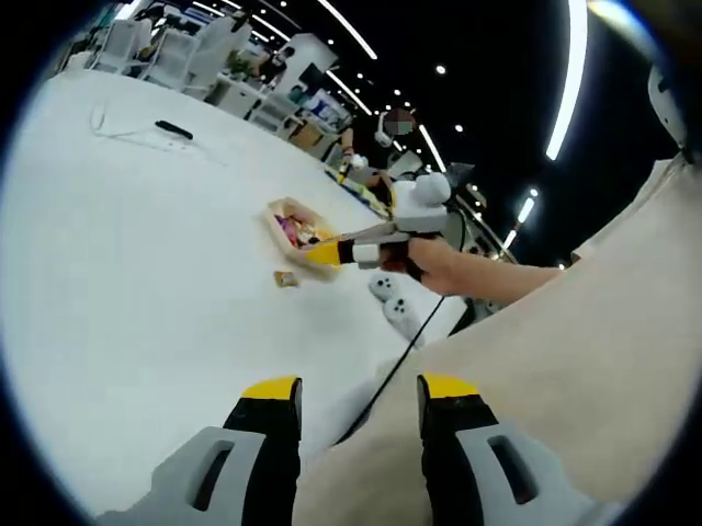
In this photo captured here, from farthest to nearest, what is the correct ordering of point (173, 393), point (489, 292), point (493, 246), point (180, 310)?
point (493, 246) > point (489, 292) > point (180, 310) > point (173, 393)

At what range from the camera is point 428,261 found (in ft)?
0.917

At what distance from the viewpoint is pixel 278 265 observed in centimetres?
36.7

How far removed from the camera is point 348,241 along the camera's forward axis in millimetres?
290

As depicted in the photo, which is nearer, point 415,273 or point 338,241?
point 338,241

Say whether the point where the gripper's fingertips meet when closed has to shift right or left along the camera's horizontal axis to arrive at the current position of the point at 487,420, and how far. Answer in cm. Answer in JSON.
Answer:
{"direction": "right", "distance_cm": 4.9}

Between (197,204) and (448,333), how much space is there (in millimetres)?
822

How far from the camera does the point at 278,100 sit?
2223 millimetres

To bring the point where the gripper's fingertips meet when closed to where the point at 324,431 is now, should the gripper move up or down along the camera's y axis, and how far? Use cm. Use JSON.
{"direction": "down", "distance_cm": 13.2}

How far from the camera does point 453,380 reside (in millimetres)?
91

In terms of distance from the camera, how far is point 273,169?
0.651m

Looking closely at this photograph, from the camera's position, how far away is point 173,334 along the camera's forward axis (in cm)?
16.6

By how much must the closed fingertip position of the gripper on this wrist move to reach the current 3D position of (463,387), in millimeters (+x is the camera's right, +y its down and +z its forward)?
(50, 2, -40)

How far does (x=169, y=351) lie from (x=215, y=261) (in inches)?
5.73

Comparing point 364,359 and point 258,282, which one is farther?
point 364,359

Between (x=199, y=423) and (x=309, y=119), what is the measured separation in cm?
508.0

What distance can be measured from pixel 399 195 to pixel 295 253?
0.653 ft

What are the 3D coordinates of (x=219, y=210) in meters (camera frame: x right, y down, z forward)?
(-0.230, -0.097, 0.340)

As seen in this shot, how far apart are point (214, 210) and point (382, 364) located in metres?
0.390

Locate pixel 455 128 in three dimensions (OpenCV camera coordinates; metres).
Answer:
(2.013, -2.797, 3.745)

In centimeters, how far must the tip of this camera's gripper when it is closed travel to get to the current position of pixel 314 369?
17.5

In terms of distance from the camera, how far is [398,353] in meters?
0.446

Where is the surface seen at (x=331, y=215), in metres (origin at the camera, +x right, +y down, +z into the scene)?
(-0.076, -0.170, 0.736)

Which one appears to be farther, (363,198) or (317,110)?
(317,110)

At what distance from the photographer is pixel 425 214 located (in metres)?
0.269

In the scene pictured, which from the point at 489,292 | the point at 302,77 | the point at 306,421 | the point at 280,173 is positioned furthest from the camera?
the point at 302,77

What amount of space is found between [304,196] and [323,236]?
222 mm
